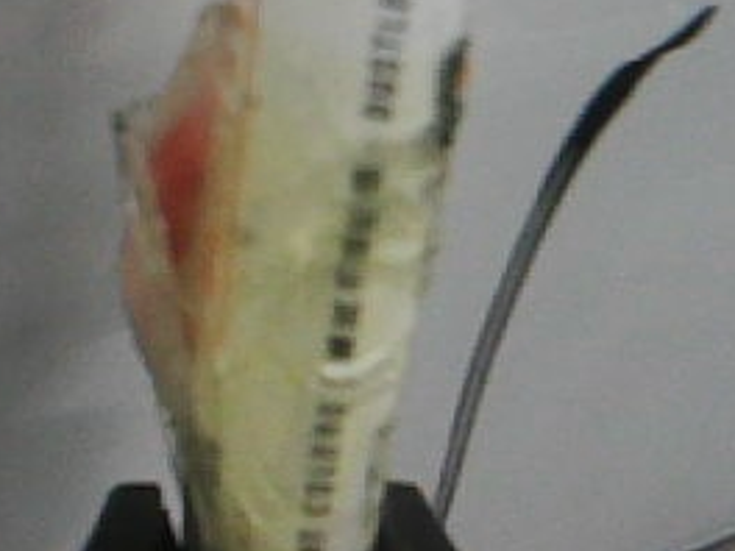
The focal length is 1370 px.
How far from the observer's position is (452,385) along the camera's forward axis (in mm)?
192

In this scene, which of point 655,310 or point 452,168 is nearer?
point 452,168

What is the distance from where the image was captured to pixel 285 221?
89 millimetres

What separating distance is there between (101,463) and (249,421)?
0.07m

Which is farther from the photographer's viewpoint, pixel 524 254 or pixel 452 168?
pixel 524 254

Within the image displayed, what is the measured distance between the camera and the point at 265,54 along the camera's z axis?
8.6 cm

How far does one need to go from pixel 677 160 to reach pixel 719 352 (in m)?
0.06

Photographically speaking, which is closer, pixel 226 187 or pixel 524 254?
pixel 226 187

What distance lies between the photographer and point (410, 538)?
104 mm

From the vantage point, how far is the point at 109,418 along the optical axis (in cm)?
15.6

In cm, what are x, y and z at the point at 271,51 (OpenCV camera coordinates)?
(-0.6, -1.4, 8.5)

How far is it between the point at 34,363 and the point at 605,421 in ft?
0.36

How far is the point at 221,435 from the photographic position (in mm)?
98

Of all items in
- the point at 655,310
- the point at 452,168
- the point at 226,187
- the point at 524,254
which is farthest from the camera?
the point at 655,310

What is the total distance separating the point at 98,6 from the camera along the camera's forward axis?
11.7 centimetres

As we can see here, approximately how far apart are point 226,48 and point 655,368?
14.5 centimetres

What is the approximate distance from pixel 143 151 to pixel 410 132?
0.082ft

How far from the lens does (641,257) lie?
0.20 metres

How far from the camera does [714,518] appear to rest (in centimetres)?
27.6

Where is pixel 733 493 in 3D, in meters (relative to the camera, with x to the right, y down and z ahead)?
(0.070, 0.041, 0.273)

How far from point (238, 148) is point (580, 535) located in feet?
0.57

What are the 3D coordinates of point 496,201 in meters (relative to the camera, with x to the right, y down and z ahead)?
(0.016, -0.009, 0.168)

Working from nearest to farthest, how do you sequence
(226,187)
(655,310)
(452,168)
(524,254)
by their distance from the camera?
(226,187) < (452,168) < (524,254) < (655,310)
